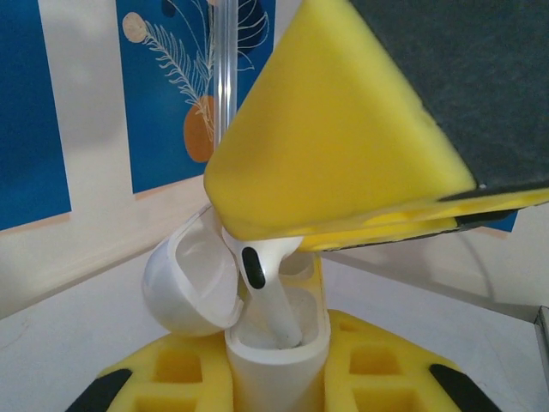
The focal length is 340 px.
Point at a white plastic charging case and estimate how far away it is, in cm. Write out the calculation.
Location: (190, 285)
Edge pixels: (171, 235), (211, 333)
Apparent size = sqrt((211 - 171)**2 + (333 - 235)**2) = 106 px
True size ~ 2.0 cm
Depth = focal length * true size / apparent size = 340 * 2.0 / 106 = 6.4 cm
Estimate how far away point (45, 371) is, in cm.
41.8
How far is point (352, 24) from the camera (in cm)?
4.2
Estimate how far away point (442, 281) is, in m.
0.694
